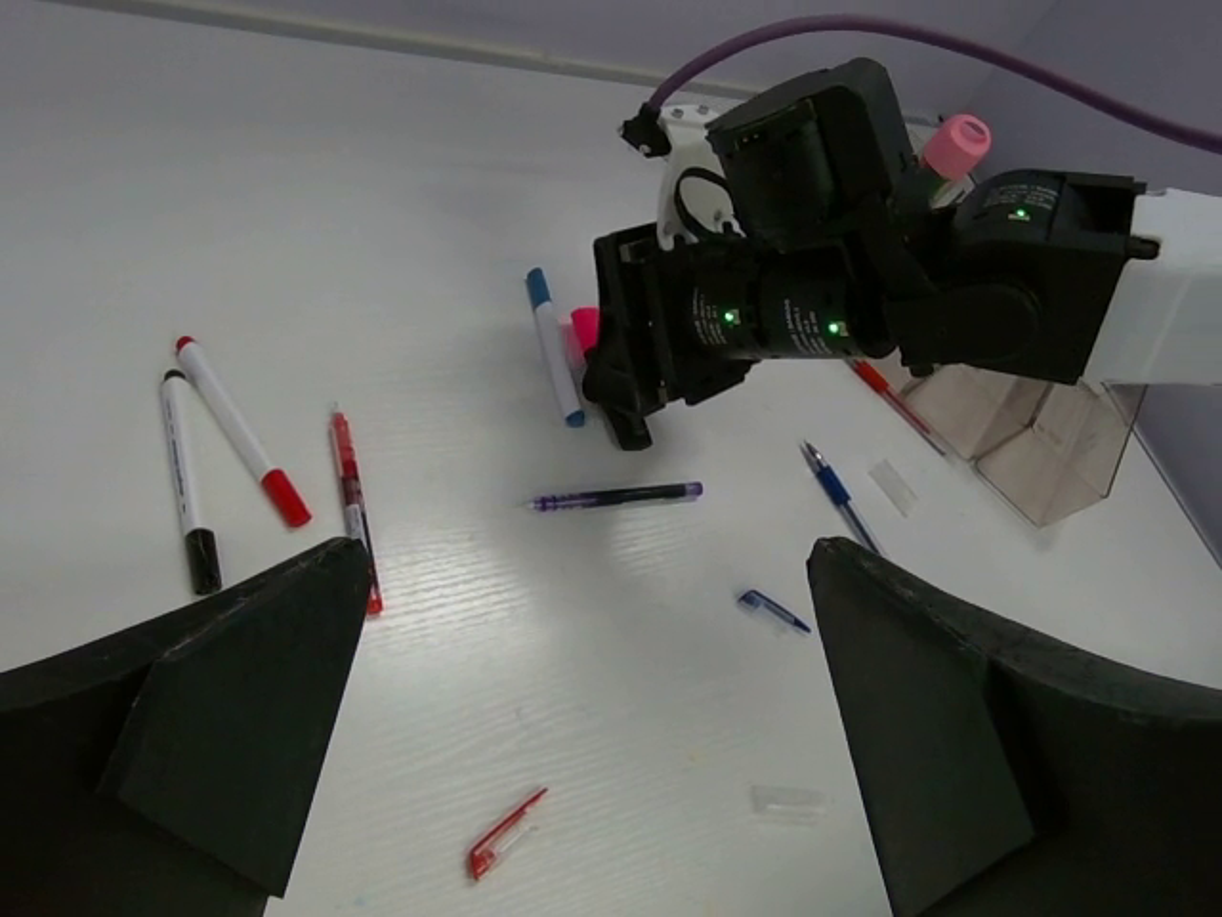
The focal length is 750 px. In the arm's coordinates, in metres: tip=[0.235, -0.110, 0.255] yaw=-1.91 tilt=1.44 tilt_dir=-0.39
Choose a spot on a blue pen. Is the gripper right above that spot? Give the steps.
Blue pen: at (825, 476)
Going straight down, the gripper lands at: (412, 761)
Gap right in the picture ≈ 0.262 m
Gap up in the picture ≈ 0.206 m
Picture right, in the arm's axes = (cos(yaw), sin(yaw)) = (cos(-1.91), sin(-1.91)) = (-0.333, -0.943)
Picture up, in the arm's axes = (-sin(yaw), cos(yaw)) = (0.943, -0.333)
Move = gap right * picture right + gap up * picture up = 0.262 * (-0.333, -0.943) + 0.206 * (0.943, -0.333) = (0.107, -0.316) m
Goal = tip + move = (0.235, -0.110) + (0.107, -0.316) = (0.342, -0.426) m
Distance to move = sqrt(0.107^2 + (-0.316)^2) = 0.334 m
Lined up (within 0.02 m)? 0.334 >= 0.02, so no
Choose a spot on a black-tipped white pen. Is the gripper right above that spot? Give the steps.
Black-tipped white pen: at (176, 390)
Going straight down, the gripper lands at: (412, 761)
Gap right in the picture ≈ -0.143 m
Gap up in the picture ≈ 0.169 m
Picture right, in the arm's axes = (cos(yaw), sin(yaw)) = (cos(-1.91), sin(-1.91)) = (-0.333, -0.943)
Picture up, in the arm's axes = (-sin(yaw), cos(yaw)) = (0.943, -0.333)
Move = gap right * picture right + gap up * picture up = -0.143 * (-0.333, -0.943) + 0.169 * (0.943, -0.333) = (0.207, 0.079) m
Goal = tip + move = (0.235, -0.110) + (0.207, 0.079) = (0.442, -0.031) m
Distance to move = sqrt(0.207^2 + 0.079^2) = 0.222 m
Lined up (within 0.02 m)? 0.222 >= 0.02, so no
